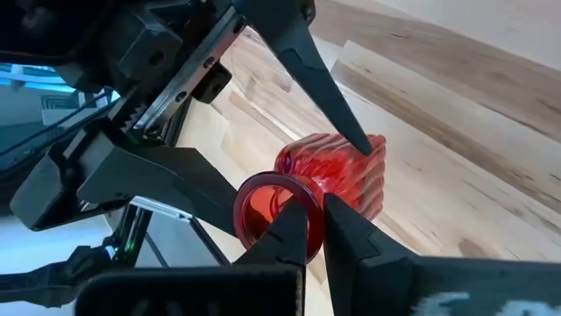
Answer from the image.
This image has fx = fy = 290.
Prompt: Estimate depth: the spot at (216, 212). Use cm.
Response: Roughly 12.2 cm.

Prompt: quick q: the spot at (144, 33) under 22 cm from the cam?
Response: Yes.

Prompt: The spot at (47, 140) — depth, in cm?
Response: Estimated at 38.6 cm.

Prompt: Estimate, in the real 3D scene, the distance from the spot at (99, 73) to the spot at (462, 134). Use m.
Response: They're about 0.268 m apart.

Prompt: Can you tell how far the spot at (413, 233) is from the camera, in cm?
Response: Roughly 27.9 cm from the viewpoint.

